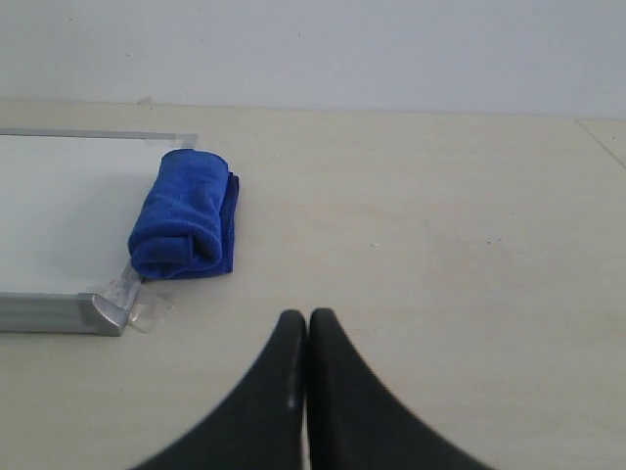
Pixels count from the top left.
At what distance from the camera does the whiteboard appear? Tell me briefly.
Roughly 48.1 cm.

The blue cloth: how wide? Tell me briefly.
Close to 7.9 cm.

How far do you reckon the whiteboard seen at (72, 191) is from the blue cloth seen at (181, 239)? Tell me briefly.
Around 18.4 cm, point to point.

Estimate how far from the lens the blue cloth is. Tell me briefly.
Its depth is about 36.6 cm.

